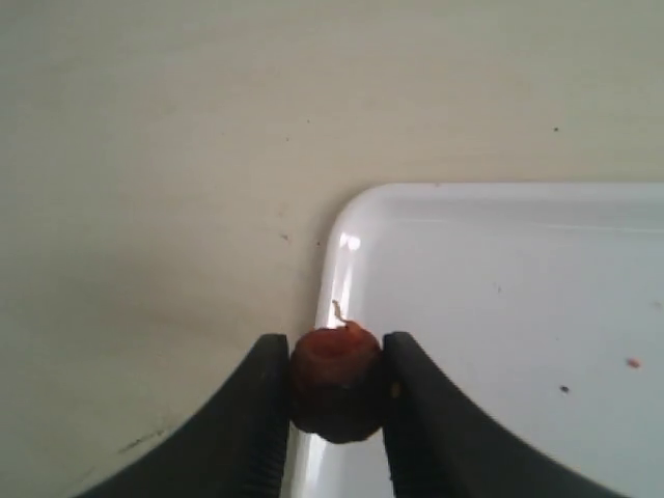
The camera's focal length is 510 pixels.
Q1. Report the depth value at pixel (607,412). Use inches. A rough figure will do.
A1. About 7 in from the camera.

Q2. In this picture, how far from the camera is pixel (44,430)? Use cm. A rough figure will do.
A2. 35 cm or so.

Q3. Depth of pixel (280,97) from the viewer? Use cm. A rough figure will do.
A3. 30 cm.

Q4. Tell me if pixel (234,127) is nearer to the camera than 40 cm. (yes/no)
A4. yes

